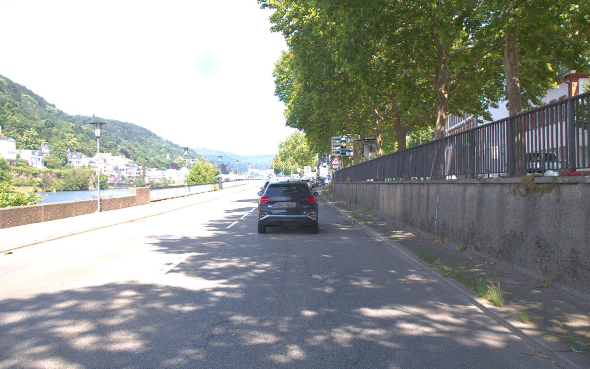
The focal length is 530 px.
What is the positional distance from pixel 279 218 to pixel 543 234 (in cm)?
833

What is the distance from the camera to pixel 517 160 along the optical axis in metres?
8.85

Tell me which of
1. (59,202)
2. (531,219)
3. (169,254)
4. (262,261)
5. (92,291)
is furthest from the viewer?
(59,202)

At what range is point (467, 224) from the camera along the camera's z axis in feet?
35.5

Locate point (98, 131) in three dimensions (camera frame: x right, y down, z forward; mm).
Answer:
(-9599, -2473, 25846)

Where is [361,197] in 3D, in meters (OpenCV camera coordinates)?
(3.56, 0.67, 28.24)

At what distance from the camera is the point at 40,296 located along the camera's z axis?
7.29 m

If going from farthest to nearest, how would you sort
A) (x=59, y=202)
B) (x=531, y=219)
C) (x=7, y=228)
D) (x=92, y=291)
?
(x=59, y=202)
(x=7, y=228)
(x=531, y=219)
(x=92, y=291)

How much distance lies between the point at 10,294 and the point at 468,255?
25.5 ft

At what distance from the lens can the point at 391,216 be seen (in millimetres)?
19345

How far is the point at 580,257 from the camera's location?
6517 millimetres

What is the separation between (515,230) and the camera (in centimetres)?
851

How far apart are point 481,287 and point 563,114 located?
261cm

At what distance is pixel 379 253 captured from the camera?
11.1 metres

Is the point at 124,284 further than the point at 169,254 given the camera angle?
No

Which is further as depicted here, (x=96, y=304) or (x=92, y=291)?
(x=92, y=291)

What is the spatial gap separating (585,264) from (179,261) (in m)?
6.80

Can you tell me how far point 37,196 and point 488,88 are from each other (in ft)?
85.1

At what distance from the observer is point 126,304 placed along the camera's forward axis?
257 inches

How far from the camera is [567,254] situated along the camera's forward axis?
6.80 metres

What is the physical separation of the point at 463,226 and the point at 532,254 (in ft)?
10.3

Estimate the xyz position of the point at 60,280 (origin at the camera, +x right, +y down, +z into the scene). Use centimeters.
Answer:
(-370, 145, 838)
